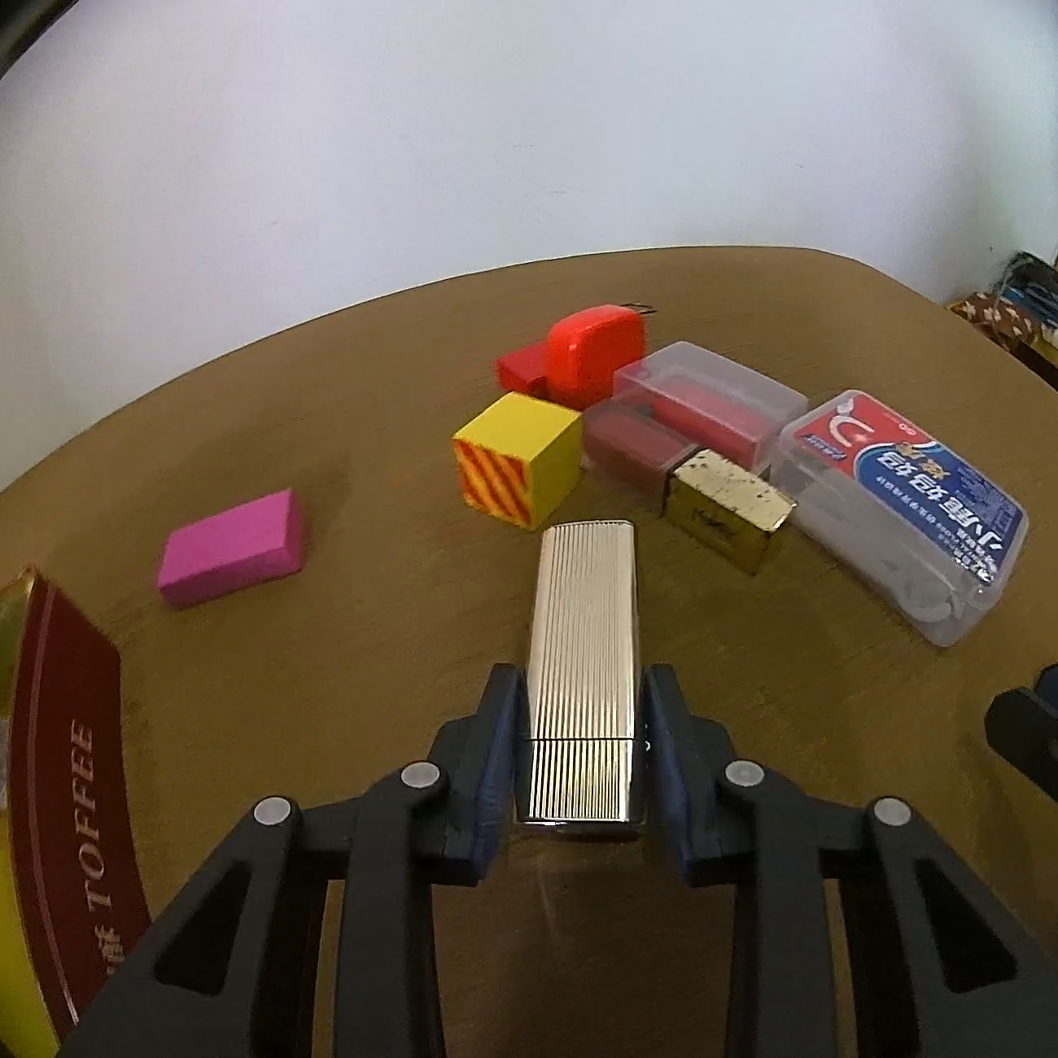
Prompt: Hey, how wide's the ribbed silver case in m? Reply in plain English.
Response: My estimate is 0.025 m.

Prompt: Let me check the distance from the ribbed silver case located at (583, 652) to the tabletop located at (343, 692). In m, please. Reply in plain English.
Response: Around 0.069 m, point to point.

